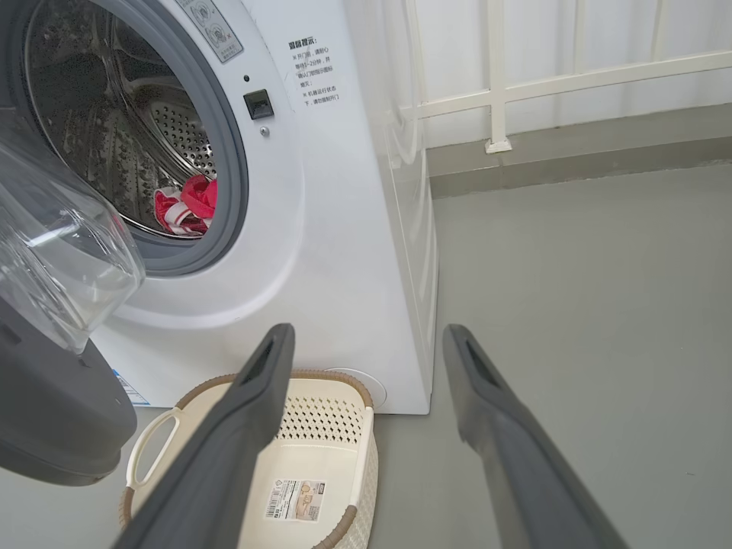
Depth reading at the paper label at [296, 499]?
Depth: 506 millimetres.
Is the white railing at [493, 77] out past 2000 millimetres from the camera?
nope
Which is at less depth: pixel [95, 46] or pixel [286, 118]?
That would be pixel [286, 118].
